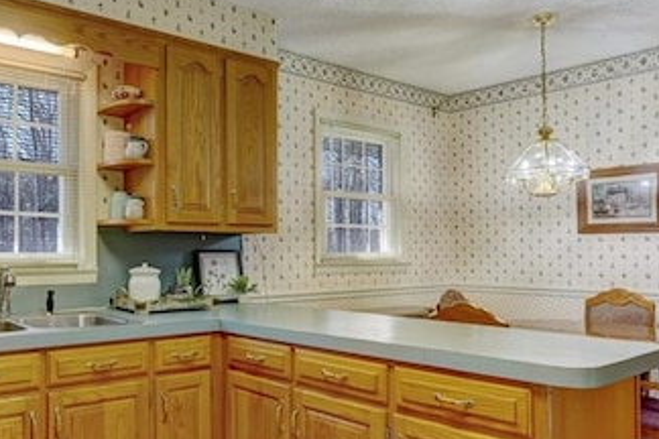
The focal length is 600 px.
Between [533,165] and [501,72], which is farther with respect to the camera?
[501,72]

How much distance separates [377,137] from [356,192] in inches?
18.2

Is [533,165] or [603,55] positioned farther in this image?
[603,55]

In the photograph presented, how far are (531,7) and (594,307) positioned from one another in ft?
6.10

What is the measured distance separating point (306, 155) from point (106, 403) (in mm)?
2302

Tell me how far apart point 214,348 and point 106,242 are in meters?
0.84

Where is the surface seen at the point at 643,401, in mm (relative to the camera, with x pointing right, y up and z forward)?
(1607, -960, 3385)

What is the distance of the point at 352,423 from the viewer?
2.12 metres

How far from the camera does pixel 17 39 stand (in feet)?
8.71

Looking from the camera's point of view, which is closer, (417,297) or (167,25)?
(167,25)

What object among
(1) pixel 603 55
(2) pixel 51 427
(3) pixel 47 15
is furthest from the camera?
(1) pixel 603 55

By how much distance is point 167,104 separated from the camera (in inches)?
114

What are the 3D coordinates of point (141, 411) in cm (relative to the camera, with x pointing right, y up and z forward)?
(-78, -80, 238)

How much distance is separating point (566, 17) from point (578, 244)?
65.6 inches

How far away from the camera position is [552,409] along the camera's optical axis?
1663 millimetres

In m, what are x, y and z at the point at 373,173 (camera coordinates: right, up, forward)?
(0.30, 0.34, 4.78)

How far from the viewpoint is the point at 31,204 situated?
2775mm

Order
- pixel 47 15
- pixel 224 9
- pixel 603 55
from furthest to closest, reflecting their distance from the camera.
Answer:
pixel 603 55 → pixel 224 9 → pixel 47 15

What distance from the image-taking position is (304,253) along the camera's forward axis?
13.3ft

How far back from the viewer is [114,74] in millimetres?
3020

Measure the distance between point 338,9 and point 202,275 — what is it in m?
1.63

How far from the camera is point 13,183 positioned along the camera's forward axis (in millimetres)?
2725

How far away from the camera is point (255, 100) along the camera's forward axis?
10.8 ft
